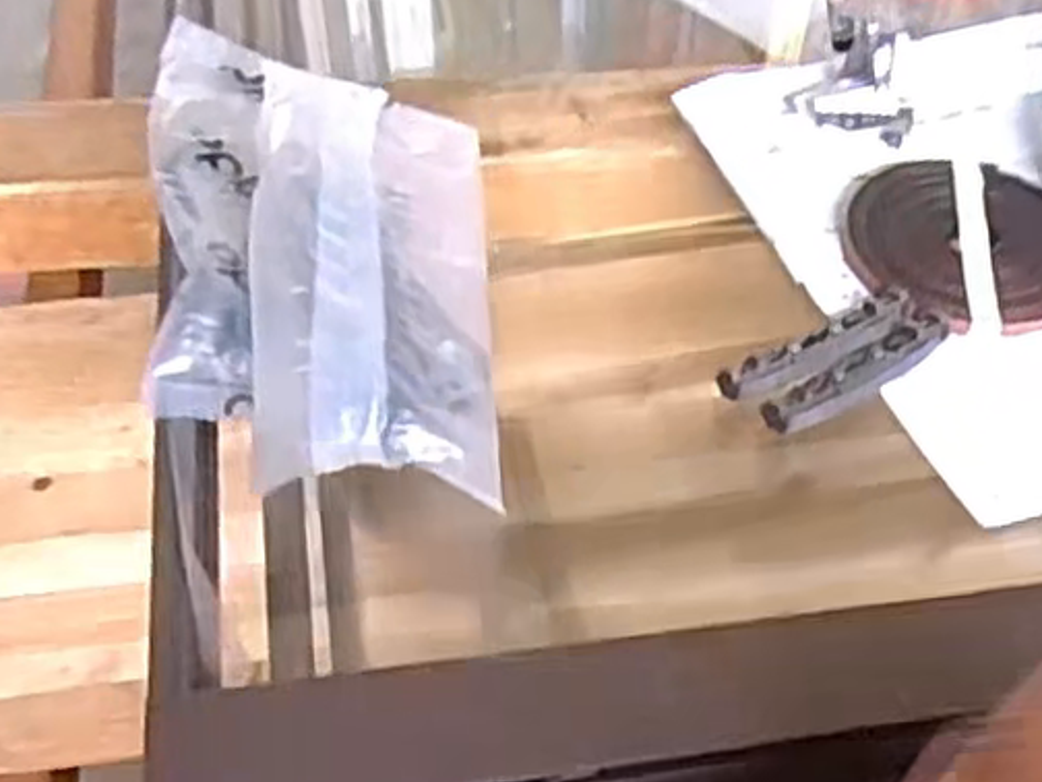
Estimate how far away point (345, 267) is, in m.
0.35
